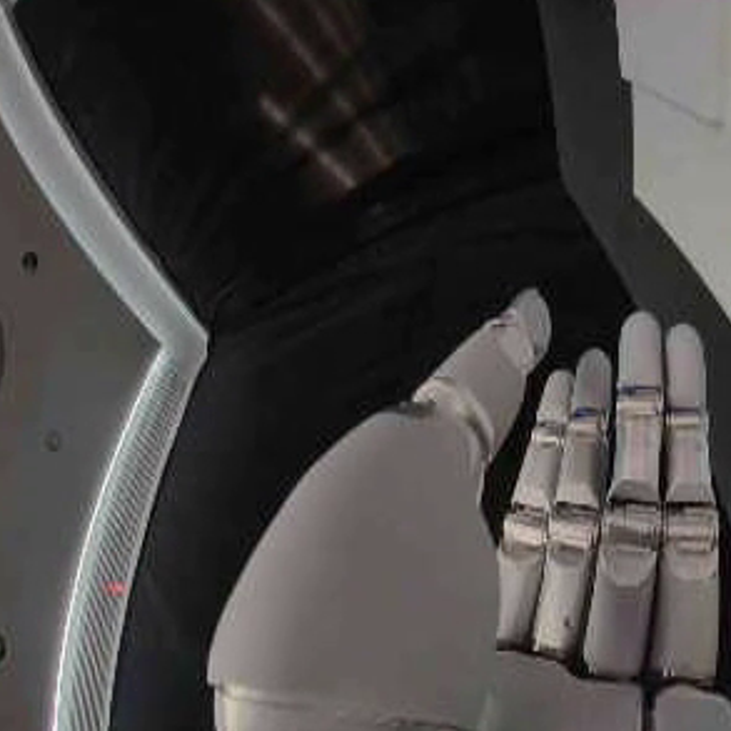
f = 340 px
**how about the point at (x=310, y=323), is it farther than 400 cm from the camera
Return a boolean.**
false

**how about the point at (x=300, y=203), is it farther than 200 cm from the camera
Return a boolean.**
false

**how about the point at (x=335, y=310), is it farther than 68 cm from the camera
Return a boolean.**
true

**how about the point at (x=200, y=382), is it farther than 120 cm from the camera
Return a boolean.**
true

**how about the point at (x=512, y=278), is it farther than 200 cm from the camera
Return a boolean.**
false

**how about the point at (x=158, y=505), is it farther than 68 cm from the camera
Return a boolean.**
true

